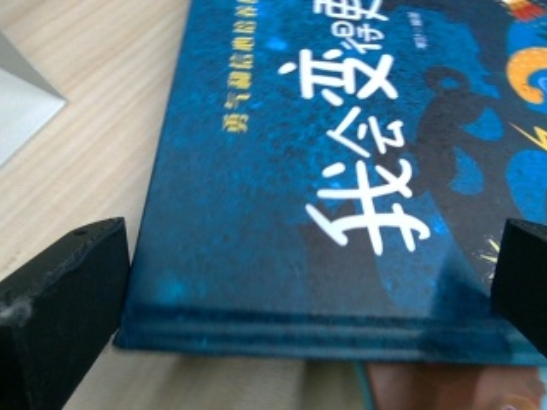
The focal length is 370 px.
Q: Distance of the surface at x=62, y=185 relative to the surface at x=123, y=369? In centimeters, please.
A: 7.4
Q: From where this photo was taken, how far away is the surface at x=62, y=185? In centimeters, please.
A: 14.4
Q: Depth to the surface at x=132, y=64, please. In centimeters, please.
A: 17.7
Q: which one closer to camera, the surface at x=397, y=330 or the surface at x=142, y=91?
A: surface at x=397, y=330
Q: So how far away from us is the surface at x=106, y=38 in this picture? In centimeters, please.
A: 18.3
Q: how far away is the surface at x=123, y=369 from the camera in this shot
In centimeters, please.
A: 11.8
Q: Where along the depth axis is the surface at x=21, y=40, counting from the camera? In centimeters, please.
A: 17.6
